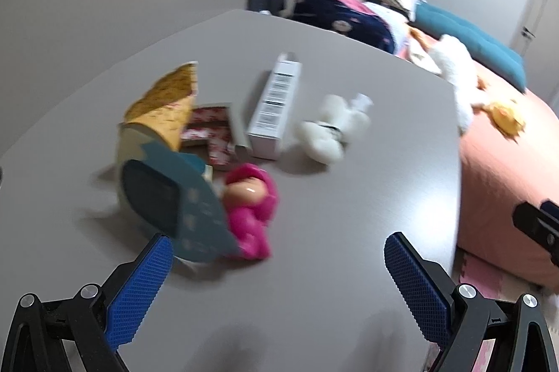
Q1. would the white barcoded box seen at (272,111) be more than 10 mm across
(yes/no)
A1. yes

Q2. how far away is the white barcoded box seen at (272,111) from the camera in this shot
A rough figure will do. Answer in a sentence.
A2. The white barcoded box seen at (272,111) appears at a camera distance of 231 mm.

